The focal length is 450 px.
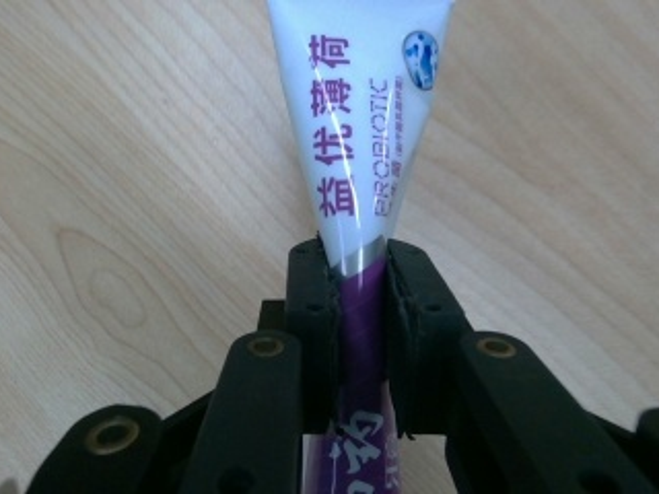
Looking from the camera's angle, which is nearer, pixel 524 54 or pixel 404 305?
pixel 404 305

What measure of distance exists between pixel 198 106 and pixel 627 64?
157 mm

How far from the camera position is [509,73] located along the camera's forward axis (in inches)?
6.48

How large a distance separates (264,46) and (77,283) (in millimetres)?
109

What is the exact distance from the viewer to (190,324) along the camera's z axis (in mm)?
153

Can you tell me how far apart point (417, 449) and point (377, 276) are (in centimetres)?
8.5

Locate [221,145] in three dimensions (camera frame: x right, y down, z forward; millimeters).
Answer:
(-39, -37, 160)

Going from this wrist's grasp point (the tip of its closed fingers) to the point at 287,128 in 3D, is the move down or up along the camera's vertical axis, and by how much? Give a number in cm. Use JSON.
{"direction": "up", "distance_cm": 5.1}

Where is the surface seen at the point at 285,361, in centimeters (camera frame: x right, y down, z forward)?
(-0.7, 1.8, 6.9)

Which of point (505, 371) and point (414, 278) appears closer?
point (505, 371)

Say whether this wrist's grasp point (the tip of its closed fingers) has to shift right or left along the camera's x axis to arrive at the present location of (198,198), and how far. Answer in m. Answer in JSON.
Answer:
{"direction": "left", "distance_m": 0.052}

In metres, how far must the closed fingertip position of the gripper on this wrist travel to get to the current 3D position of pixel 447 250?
0.06

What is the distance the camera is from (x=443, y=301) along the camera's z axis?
0.08 metres

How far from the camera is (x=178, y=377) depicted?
152 millimetres

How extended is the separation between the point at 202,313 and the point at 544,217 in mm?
124

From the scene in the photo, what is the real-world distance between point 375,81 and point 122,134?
0.11m

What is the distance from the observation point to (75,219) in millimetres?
156

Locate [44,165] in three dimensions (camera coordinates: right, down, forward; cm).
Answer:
(-10.4, -3.0, 15.8)

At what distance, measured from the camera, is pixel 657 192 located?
161 millimetres

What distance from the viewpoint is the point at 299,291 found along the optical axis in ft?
0.27

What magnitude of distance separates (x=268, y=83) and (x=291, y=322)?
0.11 metres

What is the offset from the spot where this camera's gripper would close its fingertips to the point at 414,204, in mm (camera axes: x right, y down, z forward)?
(25, -23, 47)

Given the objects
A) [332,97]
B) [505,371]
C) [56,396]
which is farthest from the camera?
[56,396]

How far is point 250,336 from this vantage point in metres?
0.07

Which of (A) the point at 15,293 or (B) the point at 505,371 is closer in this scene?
(B) the point at 505,371

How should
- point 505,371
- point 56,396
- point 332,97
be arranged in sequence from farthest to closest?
1. point 56,396
2. point 332,97
3. point 505,371

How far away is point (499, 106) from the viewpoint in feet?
0.54
